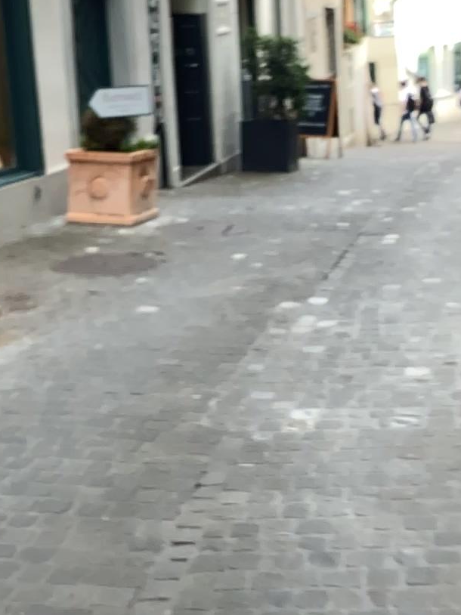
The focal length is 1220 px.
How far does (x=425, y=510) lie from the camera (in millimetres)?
3692

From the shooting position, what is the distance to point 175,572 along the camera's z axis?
11.2 feet

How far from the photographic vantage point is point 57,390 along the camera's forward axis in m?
5.09

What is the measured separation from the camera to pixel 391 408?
15.5 feet

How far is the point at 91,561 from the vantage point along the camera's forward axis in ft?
11.5
